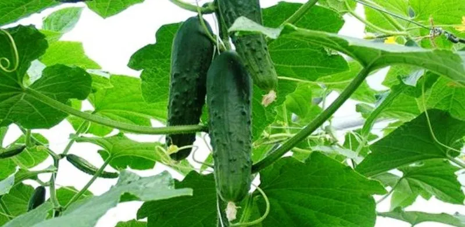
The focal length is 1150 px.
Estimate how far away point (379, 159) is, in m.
1.16
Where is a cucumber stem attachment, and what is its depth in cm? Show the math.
Pixel: (313, 123)
Opposite edges: (253, 173), (370, 70)
Size in the image = √((370 − 253)² + (173 − 70)²) = 156 px
True size ≈ 12.7 cm
Distance = focal length × true size / size in the image = 1150 × 12.7 / 156 = 93.6 cm
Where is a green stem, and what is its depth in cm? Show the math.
Pixel: (116, 123)
Opposite edges: (25, 90), (207, 130)
Size in the image = √((207 − 25)² + (130 − 90)²) = 186 px
True size ≈ 15.4 cm
Distance = focal length × true size / size in the image = 1150 × 15.4 / 186 = 95.2 cm
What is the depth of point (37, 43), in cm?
100.2
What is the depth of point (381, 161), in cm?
115.8
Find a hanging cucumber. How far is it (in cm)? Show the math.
Pixel: (230, 125)
Opposite edges: (228, 50), (233, 206)
Size in the image = √((233 − 228)² + (206 − 50)²) = 156 px
True size ≈ 12.5 cm
Distance = focal length × true size / size in the image = 1150 × 12.5 / 156 = 92.1 cm
